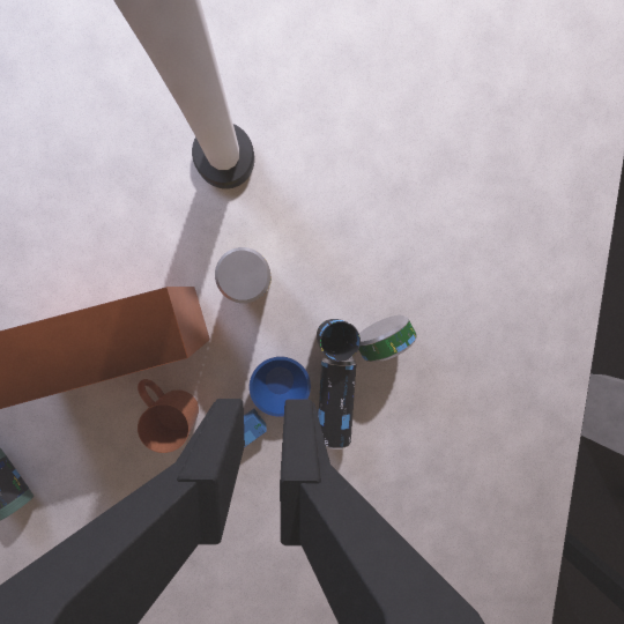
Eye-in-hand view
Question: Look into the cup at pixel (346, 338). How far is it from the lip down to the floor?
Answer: About 0.069 m.

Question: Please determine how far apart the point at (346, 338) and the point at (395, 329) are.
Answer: About 0.085 m.

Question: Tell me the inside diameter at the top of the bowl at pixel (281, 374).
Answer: About 0.083 m.

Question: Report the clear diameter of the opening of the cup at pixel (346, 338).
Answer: About 0.053 m.

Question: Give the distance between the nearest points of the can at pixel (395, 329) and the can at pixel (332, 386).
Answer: About 0.012 m.

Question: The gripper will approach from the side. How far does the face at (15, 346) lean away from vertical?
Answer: About 90°.

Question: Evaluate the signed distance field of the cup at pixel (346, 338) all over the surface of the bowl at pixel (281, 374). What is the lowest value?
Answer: About 0.039 m.

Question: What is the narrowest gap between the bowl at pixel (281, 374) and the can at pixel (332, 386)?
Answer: About 0.017 m.

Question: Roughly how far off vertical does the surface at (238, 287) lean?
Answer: About 90°.

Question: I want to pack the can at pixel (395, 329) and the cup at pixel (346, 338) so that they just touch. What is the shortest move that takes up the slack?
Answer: About 0.006 m.

